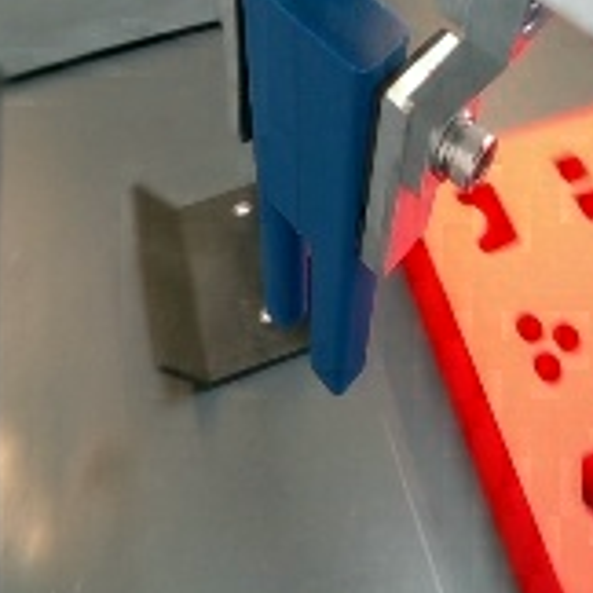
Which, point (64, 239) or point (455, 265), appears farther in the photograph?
point (64, 239)

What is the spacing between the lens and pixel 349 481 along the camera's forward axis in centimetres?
34.4

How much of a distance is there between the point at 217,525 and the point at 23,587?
11.3 centimetres

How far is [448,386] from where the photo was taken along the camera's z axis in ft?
1.19

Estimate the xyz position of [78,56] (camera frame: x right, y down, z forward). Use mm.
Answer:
(-202, -167, 525)

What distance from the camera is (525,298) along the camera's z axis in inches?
13.23

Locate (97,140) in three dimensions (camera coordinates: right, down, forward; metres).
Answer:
(-0.170, -0.100, 0.484)

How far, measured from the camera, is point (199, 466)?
35.2 cm

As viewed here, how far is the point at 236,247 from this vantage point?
1.367 feet

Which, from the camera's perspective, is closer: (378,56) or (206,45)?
(378,56)

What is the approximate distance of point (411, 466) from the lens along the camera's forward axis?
0.35 metres

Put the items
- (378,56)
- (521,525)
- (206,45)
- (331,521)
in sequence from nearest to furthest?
(378,56)
(521,525)
(331,521)
(206,45)

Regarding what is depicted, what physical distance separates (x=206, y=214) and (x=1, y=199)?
0.17 meters

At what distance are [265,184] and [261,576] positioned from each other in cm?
22.2

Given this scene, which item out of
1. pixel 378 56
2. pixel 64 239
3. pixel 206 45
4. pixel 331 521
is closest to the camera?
pixel 378 56

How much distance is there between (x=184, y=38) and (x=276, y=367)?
28.7cm

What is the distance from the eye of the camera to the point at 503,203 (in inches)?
14.54

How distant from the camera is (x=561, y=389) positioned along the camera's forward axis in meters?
0.31

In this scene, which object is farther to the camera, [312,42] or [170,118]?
[170,118]

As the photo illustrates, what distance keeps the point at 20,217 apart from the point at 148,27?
0.18 meters

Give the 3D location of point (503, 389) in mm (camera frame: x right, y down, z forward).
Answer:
(111, 38, 311)

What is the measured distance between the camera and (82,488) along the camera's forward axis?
0.35m

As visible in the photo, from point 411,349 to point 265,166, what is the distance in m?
0.26
